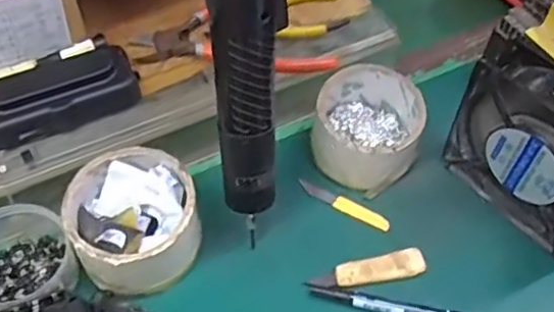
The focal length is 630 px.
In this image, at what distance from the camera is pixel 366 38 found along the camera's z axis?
49.6 cm

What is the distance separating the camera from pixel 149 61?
473 millimetres

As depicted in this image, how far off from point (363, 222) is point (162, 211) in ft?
0.483

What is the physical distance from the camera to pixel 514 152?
42.3 cm

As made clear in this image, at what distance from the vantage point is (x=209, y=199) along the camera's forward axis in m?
0.470

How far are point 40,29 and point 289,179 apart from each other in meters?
0.206

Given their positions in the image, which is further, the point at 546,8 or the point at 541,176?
the point at 546,8

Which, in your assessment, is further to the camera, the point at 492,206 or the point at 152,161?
the point at 492,206

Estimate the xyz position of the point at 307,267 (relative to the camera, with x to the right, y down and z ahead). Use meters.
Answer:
(0.021, 0.077, 0.440)

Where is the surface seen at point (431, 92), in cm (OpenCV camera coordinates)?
(13.3, -5.5, 53.7)

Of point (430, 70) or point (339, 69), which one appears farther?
point (430, 70)

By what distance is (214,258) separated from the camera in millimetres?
446

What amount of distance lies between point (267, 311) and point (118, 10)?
10.37 inches

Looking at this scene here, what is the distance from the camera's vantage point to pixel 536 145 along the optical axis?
1.326 feet

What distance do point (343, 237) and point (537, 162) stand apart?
14.5 centimetres

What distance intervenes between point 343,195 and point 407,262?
0.073 metres

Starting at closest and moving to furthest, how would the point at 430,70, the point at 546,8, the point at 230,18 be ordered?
the point at 230,18 → the point at 546,8 → the point at 430,70

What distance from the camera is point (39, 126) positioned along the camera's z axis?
0.428 m

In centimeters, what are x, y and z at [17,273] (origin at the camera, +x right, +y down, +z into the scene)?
(-16.7, 7.6, 42.7)

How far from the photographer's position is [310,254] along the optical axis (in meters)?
0.446

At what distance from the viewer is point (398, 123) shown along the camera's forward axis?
50.6 cm

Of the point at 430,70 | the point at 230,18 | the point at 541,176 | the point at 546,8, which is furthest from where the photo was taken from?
the point at 430,70

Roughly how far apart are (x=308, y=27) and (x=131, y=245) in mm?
216
